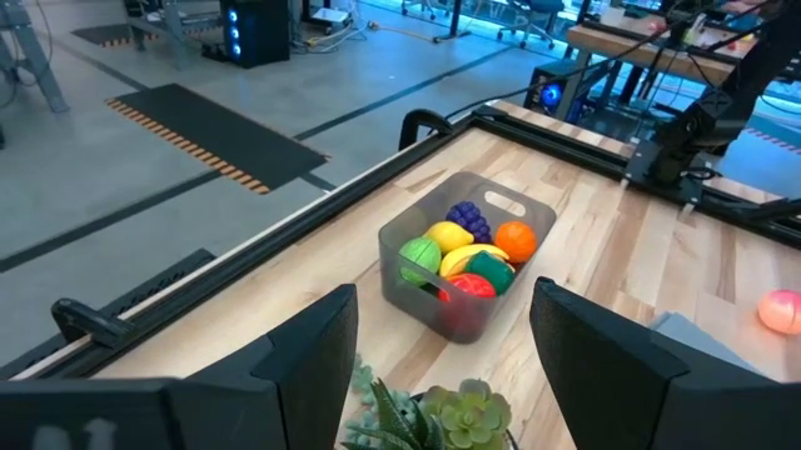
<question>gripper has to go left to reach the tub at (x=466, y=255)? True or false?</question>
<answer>false</answer>
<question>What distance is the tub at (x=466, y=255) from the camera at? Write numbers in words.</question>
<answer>forty-seven centimetres</answer>
